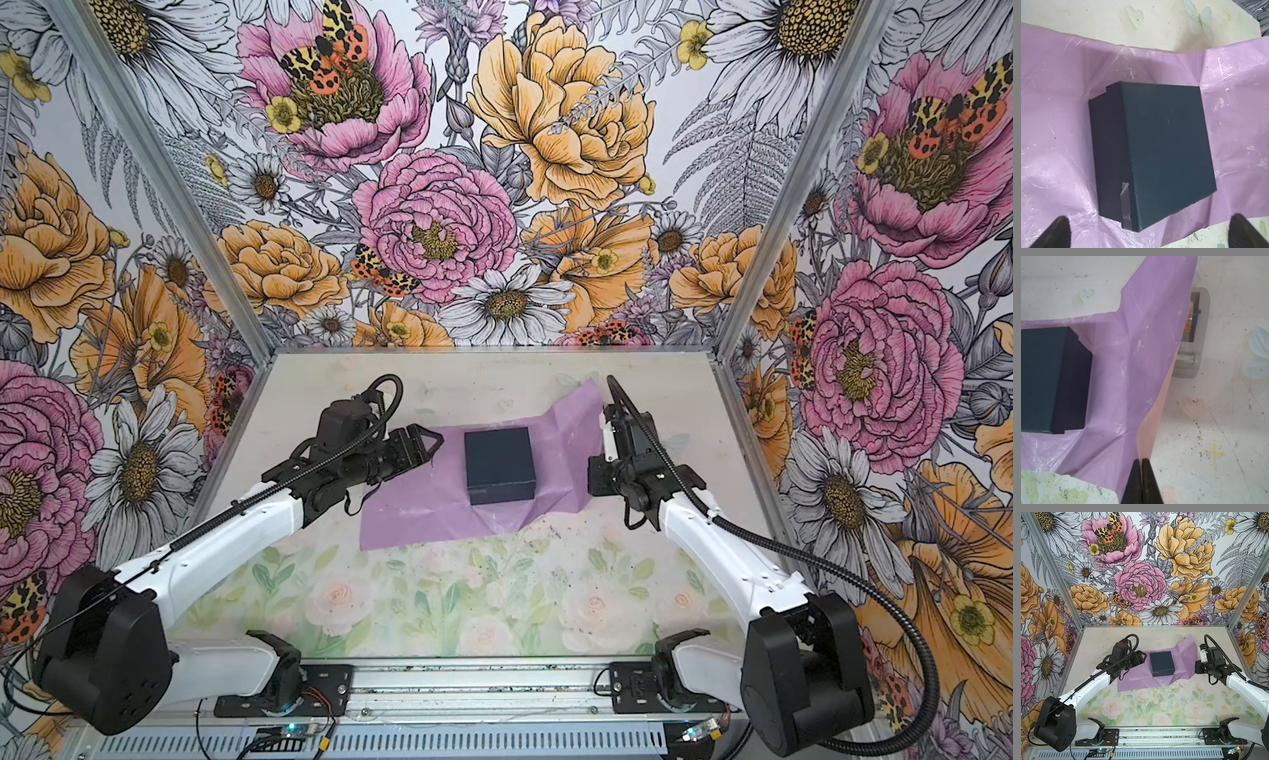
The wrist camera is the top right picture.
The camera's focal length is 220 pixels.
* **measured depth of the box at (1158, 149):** 22.8 cm
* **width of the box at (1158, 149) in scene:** 14.4 cm
